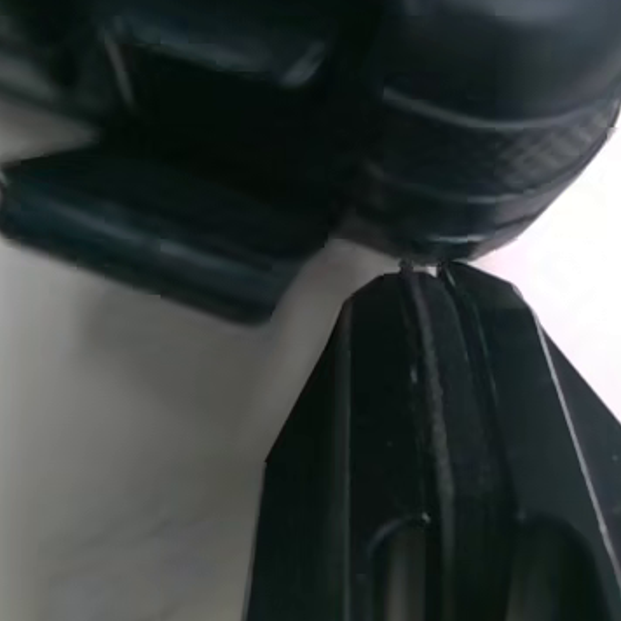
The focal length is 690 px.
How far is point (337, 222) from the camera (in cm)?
7.2
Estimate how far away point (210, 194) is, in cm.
6.8
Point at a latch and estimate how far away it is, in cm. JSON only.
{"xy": [159, 229], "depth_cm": 6.3}
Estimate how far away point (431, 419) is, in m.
0.060
